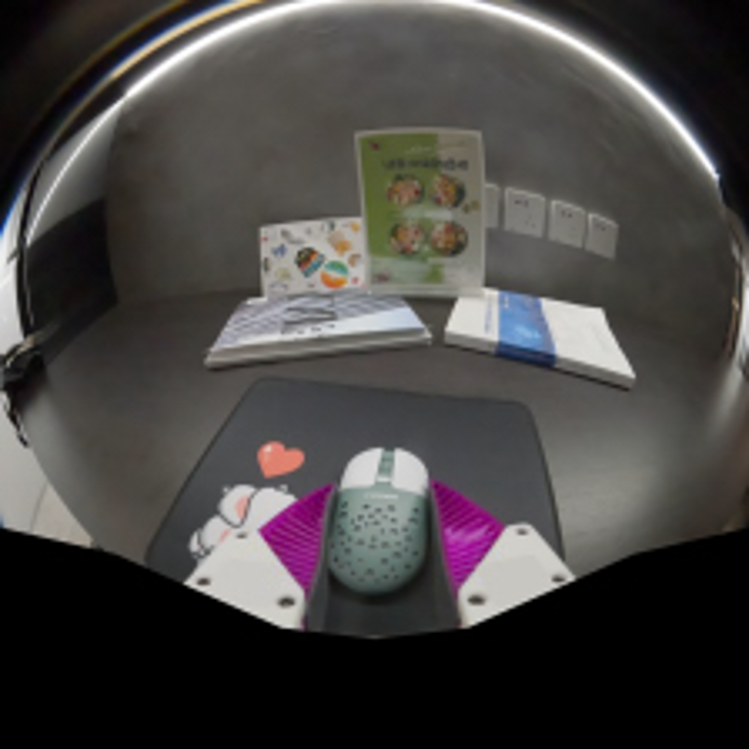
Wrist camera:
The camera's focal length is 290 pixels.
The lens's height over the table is 19 cm.
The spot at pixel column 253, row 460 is 0 cm above the table.
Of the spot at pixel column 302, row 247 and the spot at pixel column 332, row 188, the spot at pixel column 302, row 247 is lower.
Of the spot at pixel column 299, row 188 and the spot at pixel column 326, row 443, the spot at pixel column 326, row 443 is lower.
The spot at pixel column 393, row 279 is 4 cm above the table.
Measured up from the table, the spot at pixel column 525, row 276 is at 6 cm.
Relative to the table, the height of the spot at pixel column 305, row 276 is 4 cm.
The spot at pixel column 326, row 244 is 10 cm above the table.
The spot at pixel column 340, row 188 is 21 cm above the table.
